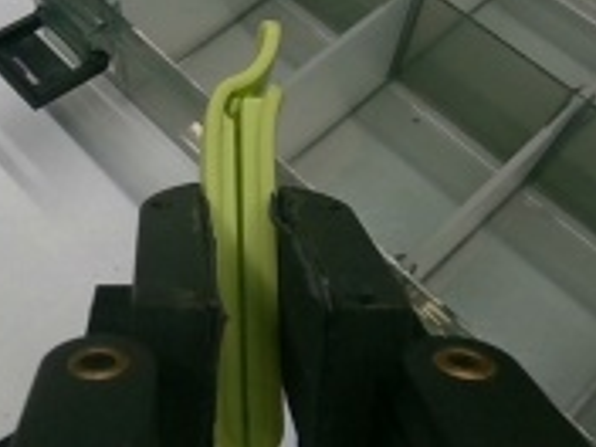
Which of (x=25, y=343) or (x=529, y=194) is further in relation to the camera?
(x=529, y=194)

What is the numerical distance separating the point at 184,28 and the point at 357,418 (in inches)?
6.37

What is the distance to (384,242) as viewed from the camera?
7.99 inches

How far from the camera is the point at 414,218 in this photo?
0.207m

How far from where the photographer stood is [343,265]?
76 mm

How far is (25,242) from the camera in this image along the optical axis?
192 mm

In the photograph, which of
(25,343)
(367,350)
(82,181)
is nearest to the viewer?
(367,350)

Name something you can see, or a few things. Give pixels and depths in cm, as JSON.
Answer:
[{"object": "organizer box", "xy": [509, 55], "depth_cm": 18.4}]

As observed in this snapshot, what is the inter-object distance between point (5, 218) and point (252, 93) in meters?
0.128

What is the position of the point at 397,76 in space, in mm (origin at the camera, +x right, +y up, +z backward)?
(28, 43, -222)

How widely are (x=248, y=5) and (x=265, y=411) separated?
0.558 ft

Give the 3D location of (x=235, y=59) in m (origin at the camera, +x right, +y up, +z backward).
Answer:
(-0.020, 0.050, -0.225)

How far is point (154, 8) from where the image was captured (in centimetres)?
19.2

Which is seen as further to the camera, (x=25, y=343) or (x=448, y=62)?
(x=448, y=62)

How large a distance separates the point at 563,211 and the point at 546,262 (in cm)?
1.6

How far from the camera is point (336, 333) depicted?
6.9cm

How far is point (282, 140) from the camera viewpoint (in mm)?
194

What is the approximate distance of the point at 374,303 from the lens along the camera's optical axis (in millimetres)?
70
